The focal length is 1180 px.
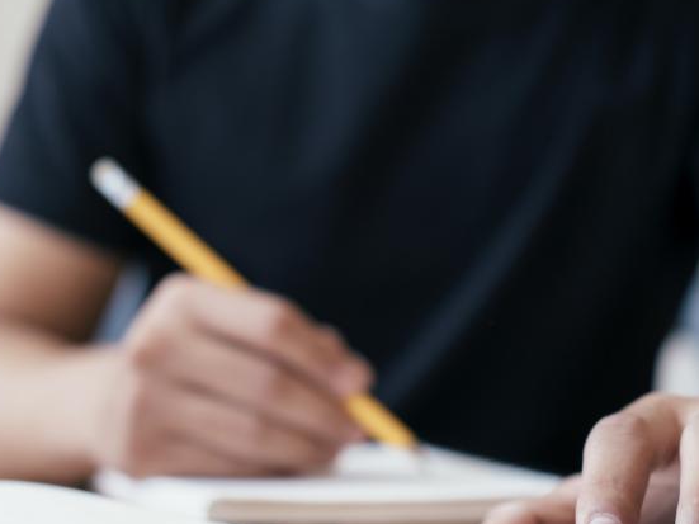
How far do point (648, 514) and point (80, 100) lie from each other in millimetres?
670

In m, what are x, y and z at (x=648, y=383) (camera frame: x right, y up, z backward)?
(0.26, -0.11, -1.02)

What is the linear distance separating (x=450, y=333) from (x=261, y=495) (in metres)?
0.44

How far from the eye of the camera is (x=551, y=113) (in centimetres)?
96

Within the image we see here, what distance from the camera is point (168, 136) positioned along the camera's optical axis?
3.21 ft

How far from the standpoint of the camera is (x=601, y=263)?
3.15 ft

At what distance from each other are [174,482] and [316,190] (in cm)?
40

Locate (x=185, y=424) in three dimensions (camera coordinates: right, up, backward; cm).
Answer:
(-9, -9, -64)

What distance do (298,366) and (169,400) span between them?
0.24ft

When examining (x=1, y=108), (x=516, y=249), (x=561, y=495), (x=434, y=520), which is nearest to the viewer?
(x=561, y=495)

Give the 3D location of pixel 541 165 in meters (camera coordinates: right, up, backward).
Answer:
(0.16, 0.08, -0.96)

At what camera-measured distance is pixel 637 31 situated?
0.96 m

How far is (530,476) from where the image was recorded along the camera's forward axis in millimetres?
691

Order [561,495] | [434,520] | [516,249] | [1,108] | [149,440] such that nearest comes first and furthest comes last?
[561,495]
[434,520]
[149,440]
[516,249]
[1,108]

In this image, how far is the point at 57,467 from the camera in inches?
29.9

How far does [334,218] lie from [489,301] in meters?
0.14

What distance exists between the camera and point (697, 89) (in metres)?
0.94

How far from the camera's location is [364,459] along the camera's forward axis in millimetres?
748

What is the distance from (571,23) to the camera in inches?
37.8

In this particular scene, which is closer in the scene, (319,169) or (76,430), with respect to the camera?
(76,430)

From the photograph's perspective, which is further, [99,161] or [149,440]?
[99,161]

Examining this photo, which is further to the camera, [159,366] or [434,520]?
[159,366]

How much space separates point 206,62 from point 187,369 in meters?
0.39
